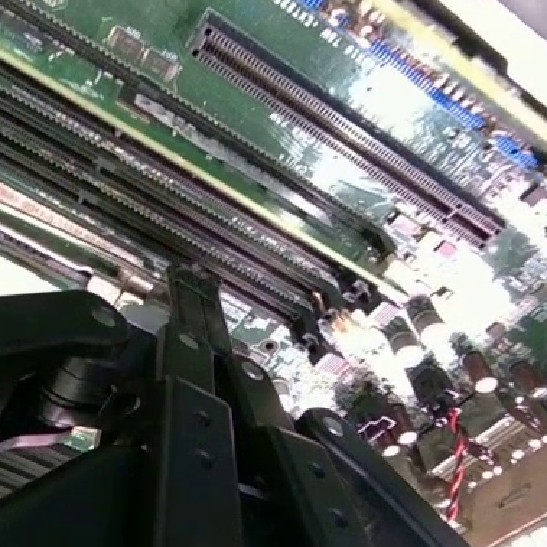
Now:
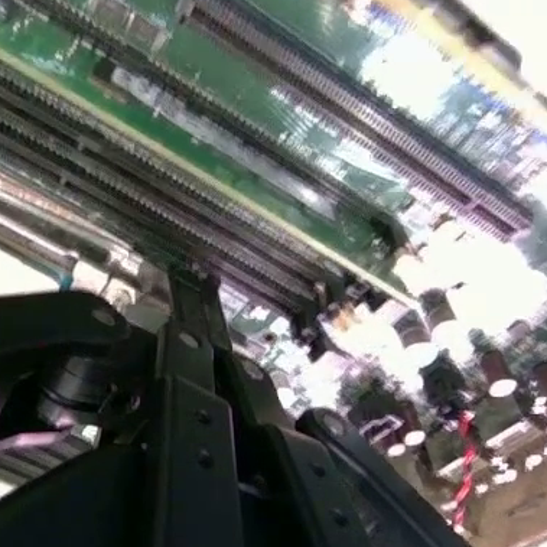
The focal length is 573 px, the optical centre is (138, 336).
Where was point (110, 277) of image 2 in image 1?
[122, 291]
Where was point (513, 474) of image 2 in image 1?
[499, 469]
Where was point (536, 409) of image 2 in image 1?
[516, 405]
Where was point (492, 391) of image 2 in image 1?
[477, 388]
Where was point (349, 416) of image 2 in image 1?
[347, 417]
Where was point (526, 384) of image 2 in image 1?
[505, 383]
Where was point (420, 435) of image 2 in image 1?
[412, 435]
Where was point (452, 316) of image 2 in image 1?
[438, 319]
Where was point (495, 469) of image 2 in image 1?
[483, 464]
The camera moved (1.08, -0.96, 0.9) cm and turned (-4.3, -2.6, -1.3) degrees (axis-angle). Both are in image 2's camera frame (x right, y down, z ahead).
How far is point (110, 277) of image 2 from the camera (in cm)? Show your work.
Match in image 1: (122, 291)
Lens distortion: small
Corrected for the turn = (122, 291) rotated by (4.3, 2.6, 1.3) degrees = (150, 247)
Disparity in x = 150 - 110 = 40 px
Pixels from centre = 150 - 138 = 12 px
Depth = (focal length * move right - pixels from centre * move ahead) / disparity = (573 * 1.08 - 12 * 0.9) / 40 = (618.84 - 10.8) / 40 = 608.04 / 40 = 15.2 cm
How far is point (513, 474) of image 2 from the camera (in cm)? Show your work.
Match in image 1: (499, 469)
Lens distortion: small
Corrected for the turn = (499, 469) rotated by (4.3, 2.6, 1.3) degrees = (528, 436)
Disparity in y = 436 - 474 = -38 px
Pixels from centre = 436 - 336 = 100 px
Depth = (focal length * move down - pixels from centre * move ahead) / disparity = (573 * (-0.96) - 100 * 0.9) / (-38) = (-550.08 - 90) / (-38) = -640.08 / (-38) = 16.8 cm
